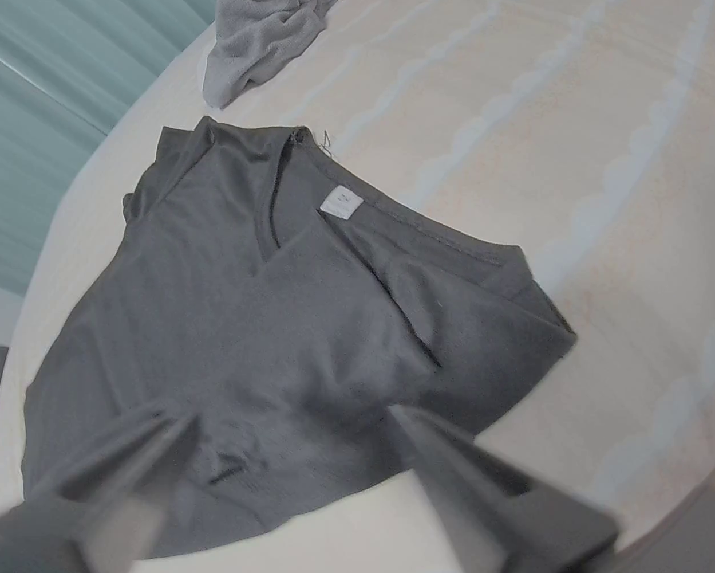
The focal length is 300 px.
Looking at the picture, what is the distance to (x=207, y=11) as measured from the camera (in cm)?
90.9

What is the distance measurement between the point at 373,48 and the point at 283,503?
0.333 meters

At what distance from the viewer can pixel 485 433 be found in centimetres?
10.7

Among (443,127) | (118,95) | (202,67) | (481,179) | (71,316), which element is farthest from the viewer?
(118,95)

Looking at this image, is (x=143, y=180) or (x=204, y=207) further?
(x=143, y=180)

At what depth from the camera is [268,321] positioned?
0.151 m

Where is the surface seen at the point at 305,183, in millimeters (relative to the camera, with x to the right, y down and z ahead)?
(-34, -70, 192)

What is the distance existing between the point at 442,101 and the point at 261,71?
0.233 meters

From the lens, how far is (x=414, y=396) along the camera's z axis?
0.386ft

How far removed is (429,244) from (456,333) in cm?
4.6

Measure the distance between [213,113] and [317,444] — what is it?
39.6 centimetres

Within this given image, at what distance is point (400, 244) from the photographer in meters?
0.150

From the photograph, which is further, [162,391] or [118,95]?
[118,95]

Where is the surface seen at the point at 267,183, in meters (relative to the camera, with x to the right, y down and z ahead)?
(-0.065, -0.077, 0.205)

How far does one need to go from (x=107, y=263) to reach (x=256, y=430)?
343 millimetres

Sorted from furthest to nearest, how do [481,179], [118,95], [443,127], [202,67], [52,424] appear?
[118,95]
[202,67]
[52,424]
[443,127]
[481,179]

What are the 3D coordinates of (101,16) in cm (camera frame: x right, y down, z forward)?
(-106.1, -120.9, 66.1)

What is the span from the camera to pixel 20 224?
3.507ft

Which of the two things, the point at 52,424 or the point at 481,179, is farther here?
the point at 52,424

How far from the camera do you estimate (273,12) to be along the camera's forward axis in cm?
24.9

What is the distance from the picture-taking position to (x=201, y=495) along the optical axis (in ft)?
0.429

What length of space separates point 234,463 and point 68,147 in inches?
72.98

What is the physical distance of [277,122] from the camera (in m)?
0.241
